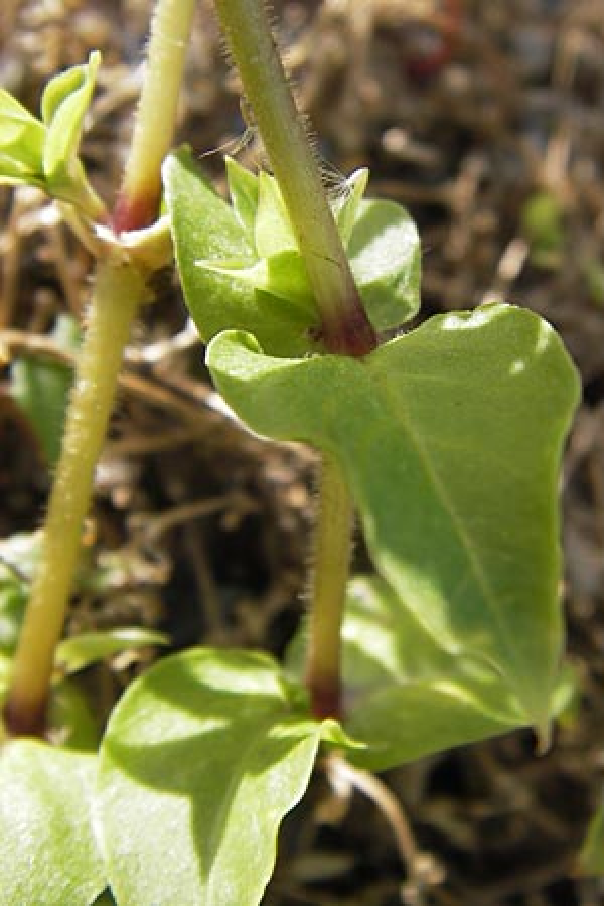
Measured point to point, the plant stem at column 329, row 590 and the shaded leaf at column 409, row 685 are 1.3 centimeters apart.
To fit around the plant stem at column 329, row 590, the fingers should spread 0.2 centimeters.
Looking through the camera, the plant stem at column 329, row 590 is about 9.8 centimeters away.
